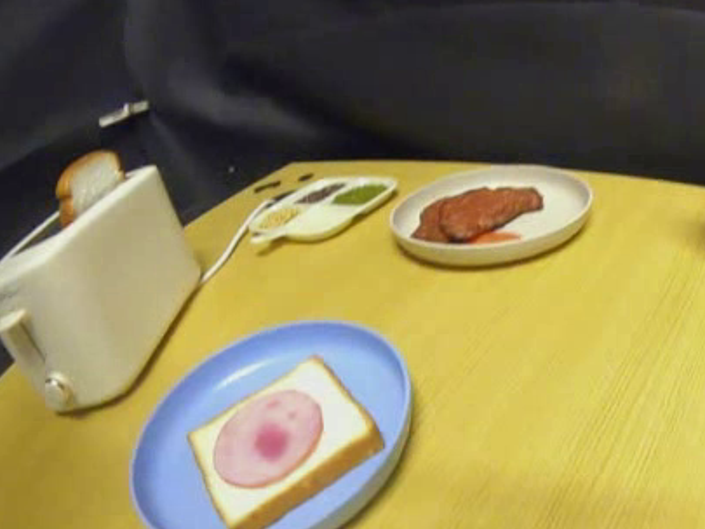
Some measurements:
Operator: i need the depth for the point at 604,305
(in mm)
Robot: 403 millimetres
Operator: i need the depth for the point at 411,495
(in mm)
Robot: 298 millimetres
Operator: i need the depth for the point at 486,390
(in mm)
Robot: 357 millimetres
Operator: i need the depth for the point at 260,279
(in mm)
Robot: 614 millimetres
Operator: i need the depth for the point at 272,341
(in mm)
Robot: 441 millimetres
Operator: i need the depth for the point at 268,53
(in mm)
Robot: 964 millimetres
